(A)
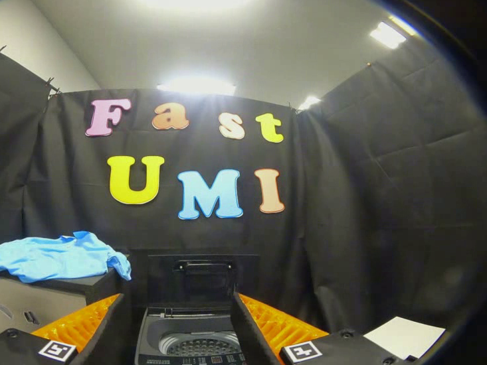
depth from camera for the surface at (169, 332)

47.7 cm.

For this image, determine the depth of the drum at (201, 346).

43.7 cm.

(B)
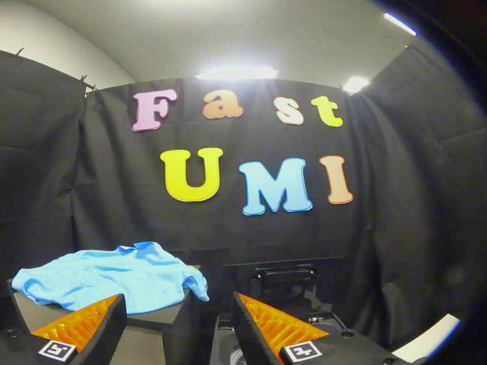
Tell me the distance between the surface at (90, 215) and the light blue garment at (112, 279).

72.0 cm.

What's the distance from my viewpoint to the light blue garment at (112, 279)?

30.4 cm.

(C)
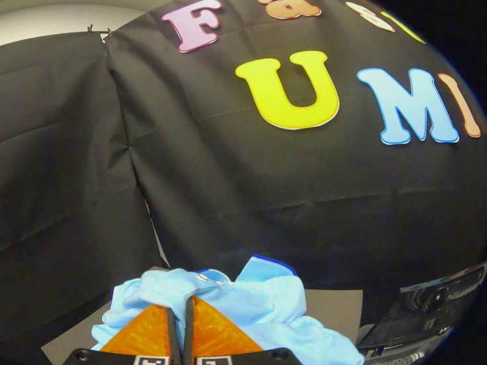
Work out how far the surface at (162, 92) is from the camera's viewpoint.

68.0 cm.

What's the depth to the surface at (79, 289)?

47.2 cm.

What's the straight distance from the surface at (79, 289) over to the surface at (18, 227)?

31.4 cm.

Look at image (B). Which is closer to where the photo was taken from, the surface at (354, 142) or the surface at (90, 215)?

The surface at (90, 215).

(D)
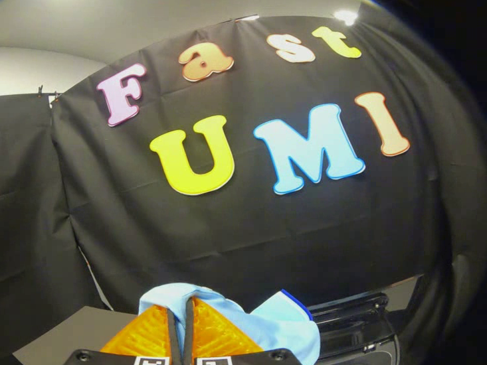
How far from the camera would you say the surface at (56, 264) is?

55.6 cm.

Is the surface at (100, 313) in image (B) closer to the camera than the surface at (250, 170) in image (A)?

Yes.

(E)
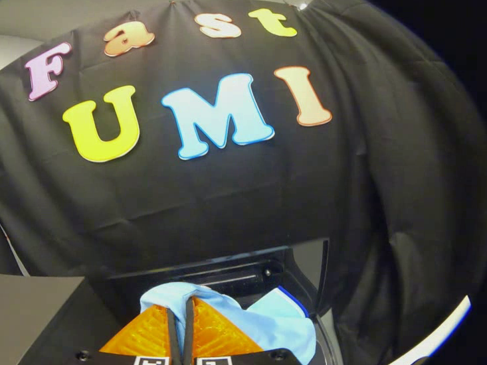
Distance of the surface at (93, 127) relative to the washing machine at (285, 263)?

81.4 cm.

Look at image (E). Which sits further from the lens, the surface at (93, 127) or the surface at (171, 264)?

The surface at (171, 264).

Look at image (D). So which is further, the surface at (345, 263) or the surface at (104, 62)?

The surface at (104, 62).

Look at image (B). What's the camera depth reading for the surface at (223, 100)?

123.3 cm.

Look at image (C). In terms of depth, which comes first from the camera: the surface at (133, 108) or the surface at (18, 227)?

The surface at (18, 227).

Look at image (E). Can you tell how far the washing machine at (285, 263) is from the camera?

31.1 cm.

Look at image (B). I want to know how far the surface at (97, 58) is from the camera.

160.8 cm.

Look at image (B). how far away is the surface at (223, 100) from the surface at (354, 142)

87.5 cm.

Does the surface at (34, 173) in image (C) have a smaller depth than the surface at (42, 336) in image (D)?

No.

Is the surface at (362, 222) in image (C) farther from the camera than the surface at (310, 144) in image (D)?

No.

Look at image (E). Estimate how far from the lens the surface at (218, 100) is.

75.0 cm.

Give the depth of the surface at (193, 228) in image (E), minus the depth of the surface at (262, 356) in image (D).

73.3 cm.

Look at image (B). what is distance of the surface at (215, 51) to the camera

233.3 cm.

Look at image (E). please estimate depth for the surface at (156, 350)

6.0 cm.

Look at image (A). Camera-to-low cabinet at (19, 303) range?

17.8 cm.

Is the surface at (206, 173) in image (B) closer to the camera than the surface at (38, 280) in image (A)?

No.

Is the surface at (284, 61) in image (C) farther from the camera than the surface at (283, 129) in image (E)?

No.

